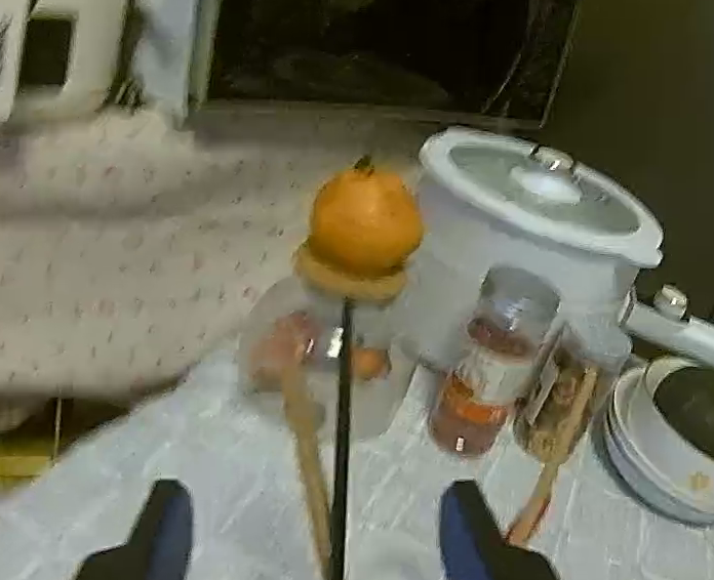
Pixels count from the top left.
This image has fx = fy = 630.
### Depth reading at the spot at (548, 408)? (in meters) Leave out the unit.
0.491

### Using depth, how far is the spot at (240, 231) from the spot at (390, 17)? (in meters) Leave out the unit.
0.272

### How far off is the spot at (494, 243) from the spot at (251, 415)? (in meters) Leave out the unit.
0.231

